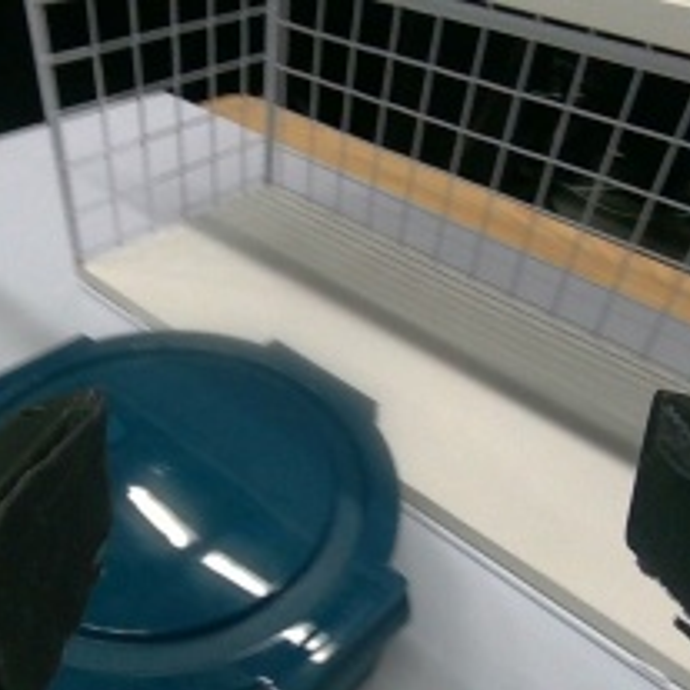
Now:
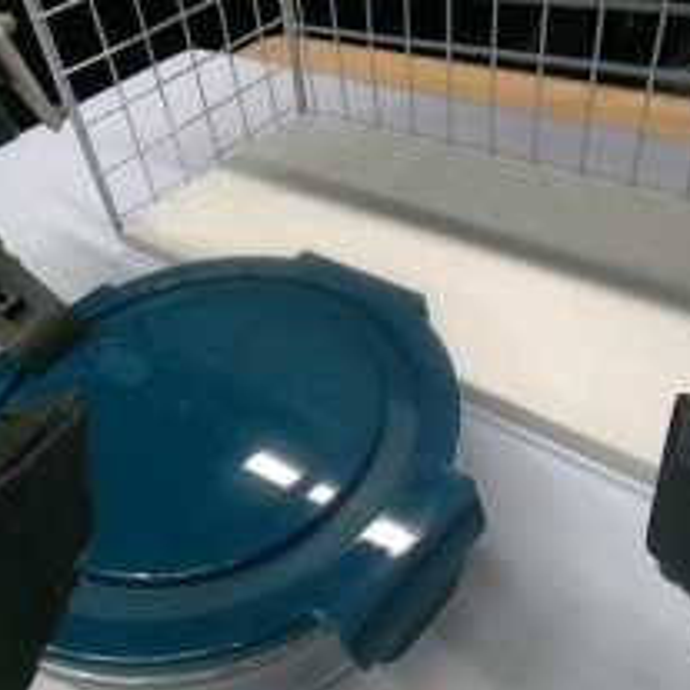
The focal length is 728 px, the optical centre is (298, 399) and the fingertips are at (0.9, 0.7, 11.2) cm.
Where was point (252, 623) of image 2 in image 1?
[193, 685]
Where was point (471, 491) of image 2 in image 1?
[403, 587]
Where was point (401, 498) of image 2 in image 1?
[342, 587]
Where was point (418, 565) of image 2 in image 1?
[354, 646]
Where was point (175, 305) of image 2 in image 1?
[147, 368]
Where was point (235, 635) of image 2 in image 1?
out of view
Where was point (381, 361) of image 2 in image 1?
[335, 459]
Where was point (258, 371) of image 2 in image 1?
[224, 451]
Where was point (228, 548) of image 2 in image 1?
[181, 613]
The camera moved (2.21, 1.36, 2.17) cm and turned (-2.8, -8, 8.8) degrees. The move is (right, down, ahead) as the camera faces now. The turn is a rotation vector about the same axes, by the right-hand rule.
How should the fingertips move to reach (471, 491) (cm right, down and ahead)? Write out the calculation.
Match in image 1: (403, 587)
Lens distortion: small
Without the rotation = (403, 587) rotated by (2.8, 8, -8.8) degrees = (533, 529)
Shift in x = 533 - 471 = 62 px
Pixels from centre = 533 - 298 = 235 px
Depth = (focal length × move right - pixels from centre × move ahead) / shift = (728 × 2.21 - 235 × 2.17) / 62 = (1608.88 - 509.95) / 62 = 1098.93 / 62 = 17.7 cm
Right of the camera = (x - centre x) × depth / focal length = (471 - 298) × 17.7 / 728 = 4.2 cm
Down from the camera = (y - centre y) × depth / focal length = (491 - 399) × 17.7 / 728 = 2.2 cm
Offset = (right, down, depth) - fingertips = (4.2, 2.2, 17.7) - (0.9, 0.7, 11.2) = (3.3, 1.5, 6.5) cm
Would closing now pinch that exact spot? no
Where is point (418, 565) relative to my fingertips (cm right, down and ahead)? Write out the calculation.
Match in image 1: (354, 646)
Lens distortion: small
Without the rotation = (354, 646) rotated by (2.8, 8, -8.8) degrees = (491, 593)
Shift in x = 491 - 418 = 73 px
Pixels from centre = 491 - 298 = 193 px
Depth = (focal length × move right - pixels from centre × move ahead) / shift = (728 × 2.21 - 193 × 2.17) / 73 = (1608.88 - 418.81) / 73 = 1190.07 / 73 = 16.3 cm
Right of the camera = (x - centre x) × depth / focal length = (418 - 298) × 16.3 / 728 = 2.7 cm
Down from the camera = (y - centre y) × depth / focal length = (565 - 399) × 16.3 / 728 = 3.7 cm
Offset = (right, down, depth) - fingertips = (2.7, 3.7, 16.3) - (0.9, 0.7, 11.2) = (1.8, 3.0, 5.1) cm
Would closing now pinch that exact spot? no
